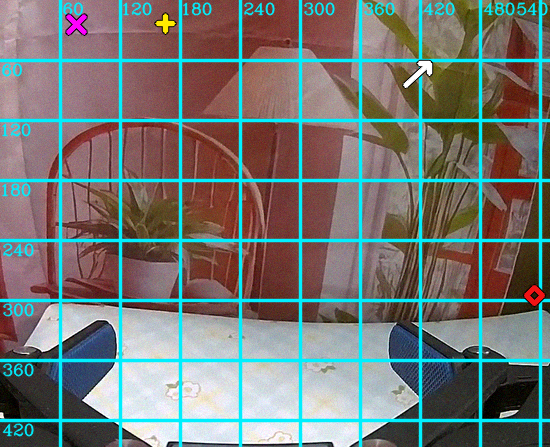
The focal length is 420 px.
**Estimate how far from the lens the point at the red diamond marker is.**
about 831 mm

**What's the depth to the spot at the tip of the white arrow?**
about 631 mm

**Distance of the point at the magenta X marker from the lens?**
about 598 mm

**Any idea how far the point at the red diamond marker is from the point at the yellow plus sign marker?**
about 928 mm

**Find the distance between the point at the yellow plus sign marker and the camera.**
about 605 mm

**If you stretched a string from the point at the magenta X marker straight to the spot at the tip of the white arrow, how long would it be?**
about 589 mm

